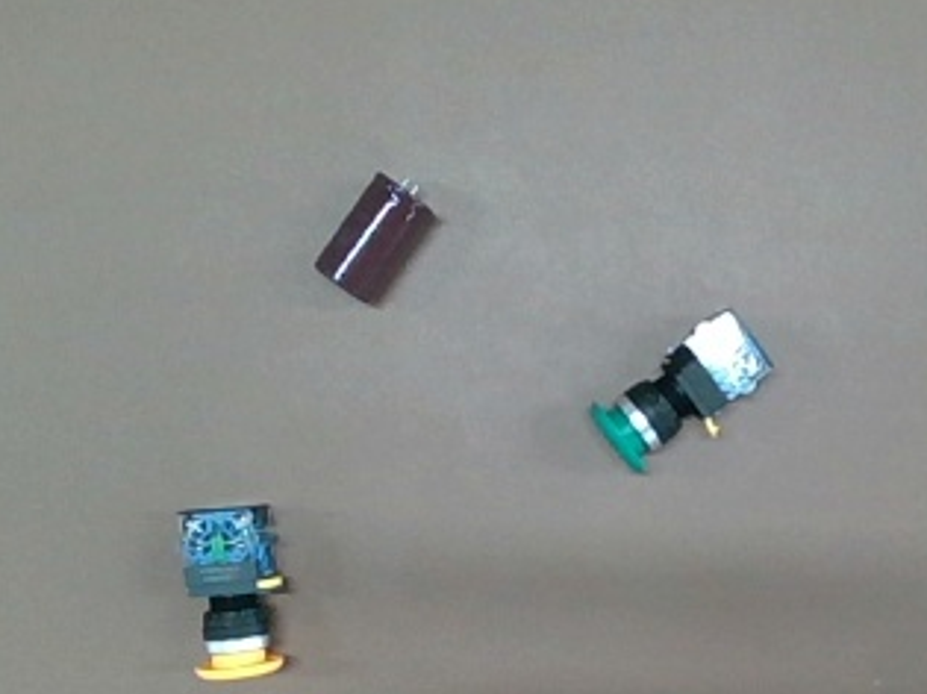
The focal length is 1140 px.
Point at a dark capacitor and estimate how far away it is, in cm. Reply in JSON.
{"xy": [386, 222], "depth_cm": 49.6}
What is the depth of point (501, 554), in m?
0.537
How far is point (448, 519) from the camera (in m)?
0.535
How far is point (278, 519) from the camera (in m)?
0.535
